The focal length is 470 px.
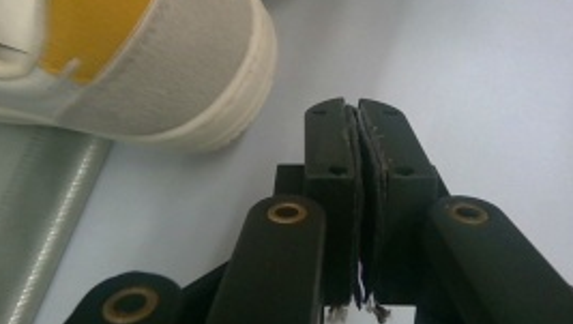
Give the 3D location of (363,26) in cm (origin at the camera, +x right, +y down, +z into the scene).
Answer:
(2.9, -5.0, 16.9)

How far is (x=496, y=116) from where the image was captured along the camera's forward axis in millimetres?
155

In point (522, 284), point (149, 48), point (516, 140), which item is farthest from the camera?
point (516, 140)

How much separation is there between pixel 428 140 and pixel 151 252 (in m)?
0.102

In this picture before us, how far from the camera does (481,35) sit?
6.34 inches

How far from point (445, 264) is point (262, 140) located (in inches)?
4.23

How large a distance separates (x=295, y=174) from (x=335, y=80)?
0.086m

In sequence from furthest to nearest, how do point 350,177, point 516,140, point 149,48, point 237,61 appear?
point 516,140, point 237,61, point 149,48, point 350,177

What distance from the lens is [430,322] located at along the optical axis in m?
0.076

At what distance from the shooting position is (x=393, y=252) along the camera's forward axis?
0.260ft

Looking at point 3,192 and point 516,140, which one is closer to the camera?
point 516,140

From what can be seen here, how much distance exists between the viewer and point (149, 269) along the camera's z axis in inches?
6.43

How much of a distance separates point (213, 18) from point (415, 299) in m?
0.080

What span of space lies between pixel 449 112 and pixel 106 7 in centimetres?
11.3

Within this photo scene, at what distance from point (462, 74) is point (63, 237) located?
0.150 metres

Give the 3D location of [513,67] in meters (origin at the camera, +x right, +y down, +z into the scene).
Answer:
(0.080, -0.033, 0.157)

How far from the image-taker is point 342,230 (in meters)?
0.079

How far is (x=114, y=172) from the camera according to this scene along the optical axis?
0.564 feet

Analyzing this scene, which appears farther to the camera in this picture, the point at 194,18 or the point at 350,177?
the point at 194,18

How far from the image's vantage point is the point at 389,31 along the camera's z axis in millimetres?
167

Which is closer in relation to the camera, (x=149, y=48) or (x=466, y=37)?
(x=149, y=48)

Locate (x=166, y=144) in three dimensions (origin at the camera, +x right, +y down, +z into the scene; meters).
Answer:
(-0.035, -0.005, 0.139)

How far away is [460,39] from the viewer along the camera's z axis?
0.162 m
